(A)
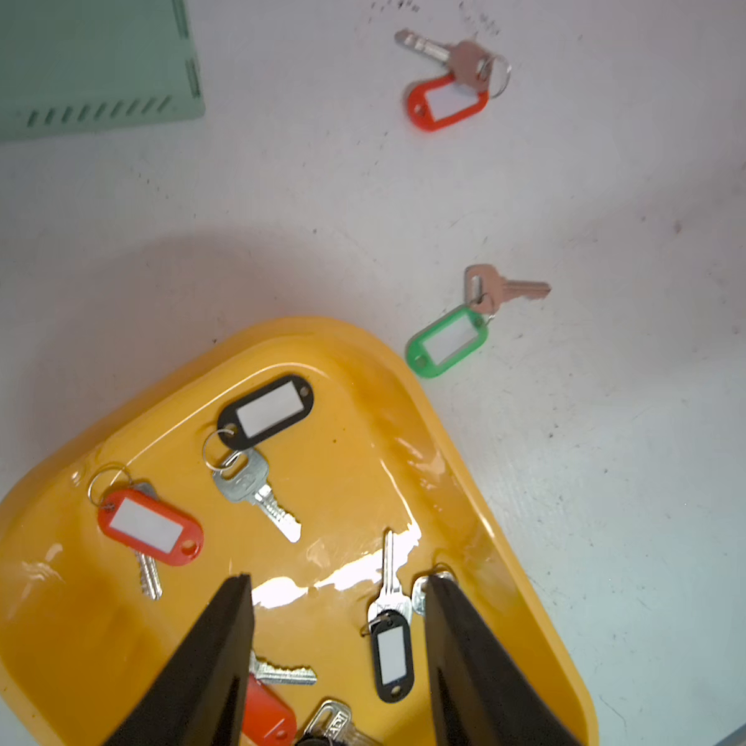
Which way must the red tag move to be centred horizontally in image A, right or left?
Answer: right
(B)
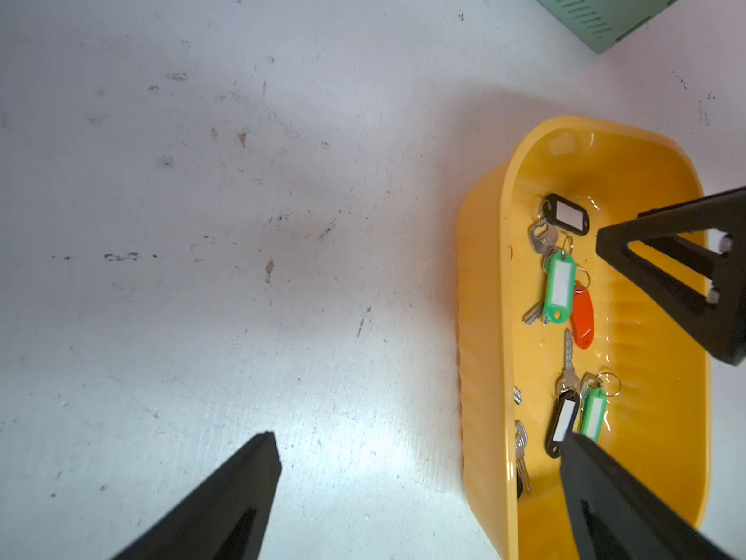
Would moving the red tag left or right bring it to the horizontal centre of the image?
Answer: left
